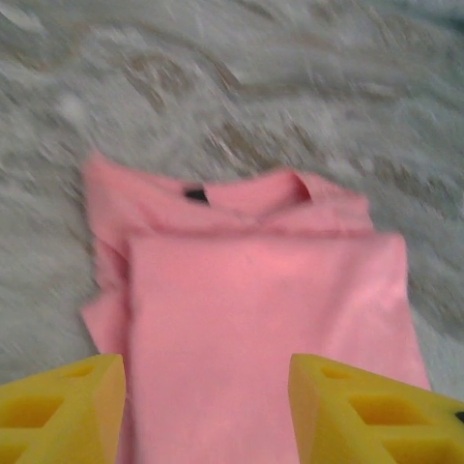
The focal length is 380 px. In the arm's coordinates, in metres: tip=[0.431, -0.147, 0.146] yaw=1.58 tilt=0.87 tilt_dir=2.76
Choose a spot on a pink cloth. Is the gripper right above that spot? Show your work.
Pink cloth: pixel (268, 273)
Where the gripper would land: (109, 371)
Gap right in the image: about 0.089 m
Gap up in the image: about 0.056 m
Image right, in the arm's axes = (cos(yaw), sin(yaw)) = (cos(1.58), sin(1.58)) = (-0.009, 1.000)
Image up, in the arm's axes = (-sin(yaw), cos(yaw)) = (-1.000, -0.009)
Move = gap right * image right + gap up * image up = 0.089 * (-0.009, 1.000) + 0.056 * (-1.000, -0.009) = (-0.057, 0.088) m
New position = tip + move = (0.431, -0.147) + (-0.057, 0.088) = (0.374, -0.059) m
Distance to move = sqrt((-0.057)^2 + 0.088^2) = 0.105 m
Lined up (within 0.02 m)? 0.105 >= 0.02, so no
